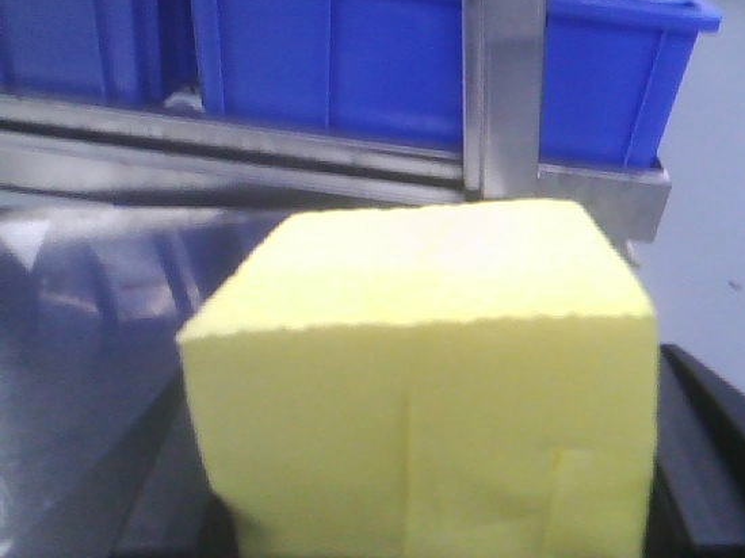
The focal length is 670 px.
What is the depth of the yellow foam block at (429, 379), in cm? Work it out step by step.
Physical span ~ 5.4 cm
Endpoints: (186, 379), (656, 379)
Span in pixels = 656 - 186 = 470 px
Depth = focal length * physical span / span in pixels = 670 * 5.4 / 470 = 7.7 cm
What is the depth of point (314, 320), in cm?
7.6
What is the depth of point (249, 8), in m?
0.574
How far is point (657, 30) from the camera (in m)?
0.544
